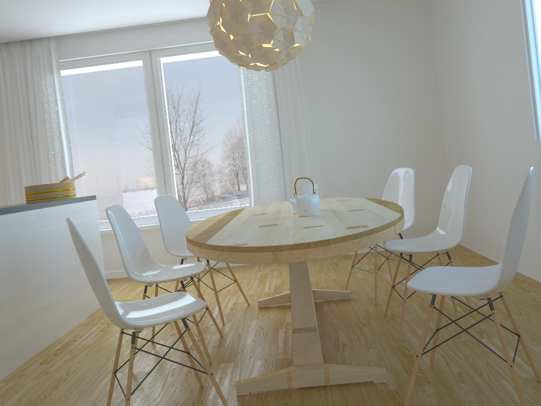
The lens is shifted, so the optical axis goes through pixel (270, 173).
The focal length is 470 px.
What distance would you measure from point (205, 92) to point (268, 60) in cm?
263

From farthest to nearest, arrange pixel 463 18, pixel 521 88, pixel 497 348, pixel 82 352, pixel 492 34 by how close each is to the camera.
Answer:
pixel 463 18, pixel 492 34, pixel 521 88, pixel 82 352, pixel 497 348

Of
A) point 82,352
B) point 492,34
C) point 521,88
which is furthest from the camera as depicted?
point 492,34

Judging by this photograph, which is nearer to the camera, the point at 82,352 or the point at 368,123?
the point at 82,352

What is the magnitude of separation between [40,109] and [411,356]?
455 cm

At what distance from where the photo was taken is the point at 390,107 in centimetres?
501

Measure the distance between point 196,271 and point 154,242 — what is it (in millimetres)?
2625

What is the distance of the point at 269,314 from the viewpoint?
3.25 meters

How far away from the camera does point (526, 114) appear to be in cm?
321

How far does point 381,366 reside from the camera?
224 centimetres

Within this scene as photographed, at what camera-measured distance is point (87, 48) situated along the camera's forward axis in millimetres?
5155

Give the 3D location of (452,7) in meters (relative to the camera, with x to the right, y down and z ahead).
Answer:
(1.69, -1.54, 4.34)

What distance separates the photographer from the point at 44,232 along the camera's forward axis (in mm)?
3224

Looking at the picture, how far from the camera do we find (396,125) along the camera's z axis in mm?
5007

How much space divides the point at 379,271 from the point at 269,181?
150 cm

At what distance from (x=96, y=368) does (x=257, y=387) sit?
106cm

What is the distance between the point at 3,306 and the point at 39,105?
9.87 feet

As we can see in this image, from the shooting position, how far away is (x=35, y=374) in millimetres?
2640

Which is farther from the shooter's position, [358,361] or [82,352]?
[82,352]

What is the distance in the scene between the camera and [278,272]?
4.54m

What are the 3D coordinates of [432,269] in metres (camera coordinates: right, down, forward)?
(0.72, 0.43, 2.09)

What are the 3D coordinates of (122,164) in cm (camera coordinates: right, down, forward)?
(-166, -10, 525)

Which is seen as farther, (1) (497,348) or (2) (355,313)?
(2) (355,313)
